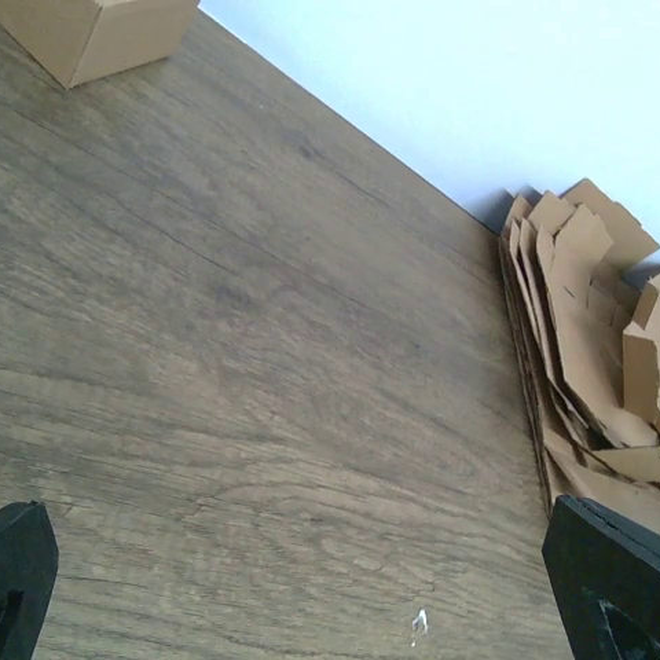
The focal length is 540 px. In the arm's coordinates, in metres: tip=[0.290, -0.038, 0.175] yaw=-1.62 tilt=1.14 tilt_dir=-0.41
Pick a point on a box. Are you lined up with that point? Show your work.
Box: pixel (81, 40)
Spot straight below the gripper: (45, 616)
Gap right in the picture ≈ -0.059 m (measured in the arm's xy plane; from this camera angle, the point appears right of the landing spot)
Gap up in the picture ≈ 0.285 m
Picture right, in the arm's axes = (cos(yaw), sin(yaw)) = (cos(-1.62), sin(-1.62)) = (-0.049, -0.999)
Picture up, in the arm's axes = (-sin(yaw), cos(yaw)) = (0.999, -0.049)
Move = gap right · picture right + gap up · picture up = -0.059 · (-0.049, -0.999) + 0.285 · (0.999, -0.049) = (0.288, 0.045) m
Target = tip + move = (0.290, -0.038) + (0.288, 0.045) = (0.578, 0.007) m
Length of the move = √(0.288² + 0.045²) = 0.291 m
Lined up (within 0.02 m)? 0.291 ≥ 0.02, so no
